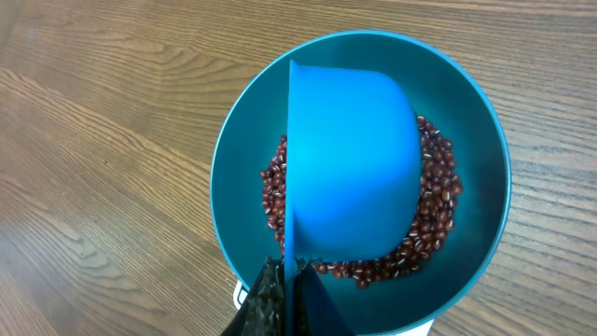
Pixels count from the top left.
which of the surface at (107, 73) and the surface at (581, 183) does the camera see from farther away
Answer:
surface at (107, 73)
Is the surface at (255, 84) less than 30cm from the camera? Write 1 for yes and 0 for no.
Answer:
1
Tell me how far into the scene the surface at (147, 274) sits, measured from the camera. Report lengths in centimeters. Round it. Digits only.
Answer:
35
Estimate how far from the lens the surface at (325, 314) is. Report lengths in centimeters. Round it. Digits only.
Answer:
6
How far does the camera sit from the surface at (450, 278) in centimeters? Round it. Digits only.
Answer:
15
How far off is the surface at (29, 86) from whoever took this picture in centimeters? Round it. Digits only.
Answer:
54
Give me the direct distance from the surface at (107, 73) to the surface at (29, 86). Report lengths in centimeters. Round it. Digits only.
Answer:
22
